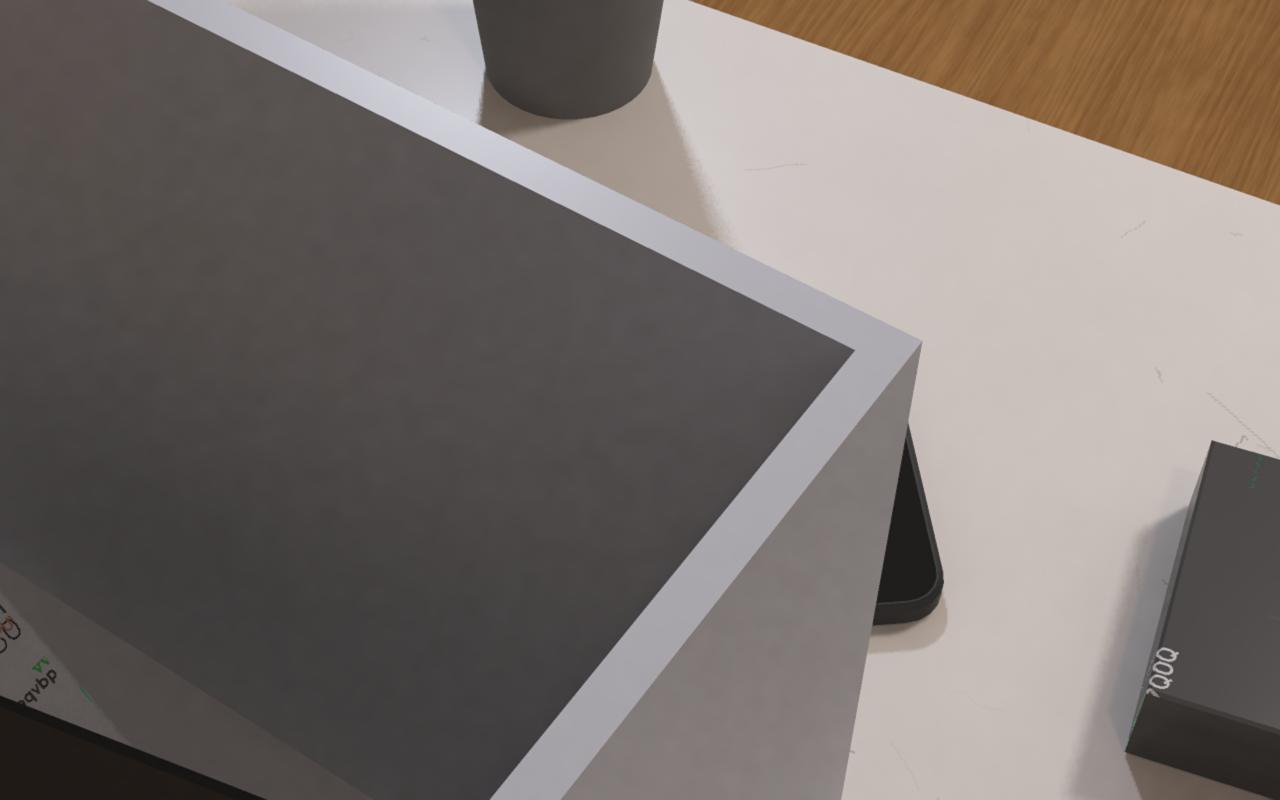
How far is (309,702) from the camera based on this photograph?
46.3 cm

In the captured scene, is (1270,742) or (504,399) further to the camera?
(1270,742)

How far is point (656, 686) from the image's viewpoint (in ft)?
0.808

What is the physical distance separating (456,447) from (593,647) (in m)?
0.045

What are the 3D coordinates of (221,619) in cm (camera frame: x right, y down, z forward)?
(-9.0, 4.7, 46.1)

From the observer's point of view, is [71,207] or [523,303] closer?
[523,303]

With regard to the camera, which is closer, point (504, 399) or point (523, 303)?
point (523, 303)

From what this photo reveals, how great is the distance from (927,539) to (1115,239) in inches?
5.01

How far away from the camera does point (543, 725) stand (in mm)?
404

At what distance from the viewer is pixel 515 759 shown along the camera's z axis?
42.1cm

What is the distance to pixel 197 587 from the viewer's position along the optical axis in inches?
18.00

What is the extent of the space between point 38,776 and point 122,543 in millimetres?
139

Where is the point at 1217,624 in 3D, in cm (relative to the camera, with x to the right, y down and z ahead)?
(13.0, 5.1, 48.4)

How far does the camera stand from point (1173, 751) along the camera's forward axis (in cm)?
48.5

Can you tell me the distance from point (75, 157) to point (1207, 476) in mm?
280

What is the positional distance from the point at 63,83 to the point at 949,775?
25.5 cm

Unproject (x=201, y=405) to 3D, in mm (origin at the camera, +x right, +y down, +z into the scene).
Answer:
(-81, 1, 399)

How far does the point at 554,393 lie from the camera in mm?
326

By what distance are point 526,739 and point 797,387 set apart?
5.74 inches

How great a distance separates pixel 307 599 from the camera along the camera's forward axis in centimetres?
42.8

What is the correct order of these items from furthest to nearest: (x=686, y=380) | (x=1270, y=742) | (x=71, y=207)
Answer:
1. (x=1270, y=742)
2. (x=71, y=207)
3. (x=686, y=380)

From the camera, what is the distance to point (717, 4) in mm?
1709

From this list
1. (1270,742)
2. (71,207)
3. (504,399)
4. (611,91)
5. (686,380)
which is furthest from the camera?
(611,91)
